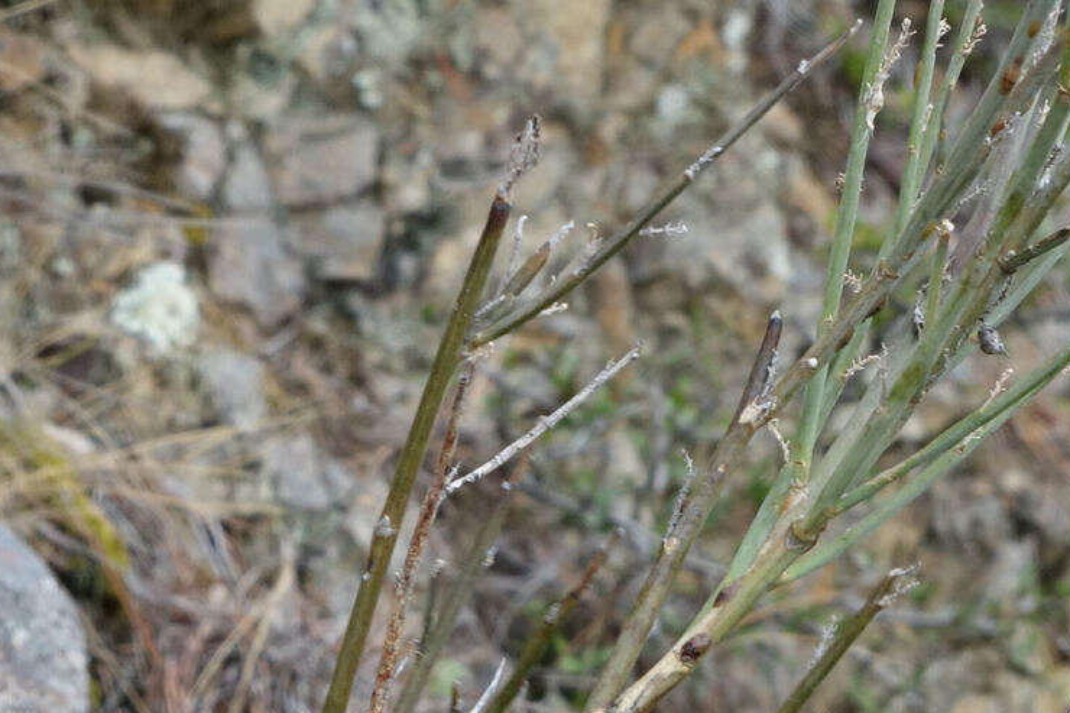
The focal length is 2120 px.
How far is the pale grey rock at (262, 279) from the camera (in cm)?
298.6
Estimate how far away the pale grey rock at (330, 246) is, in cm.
311.3
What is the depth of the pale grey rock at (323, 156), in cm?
314.3
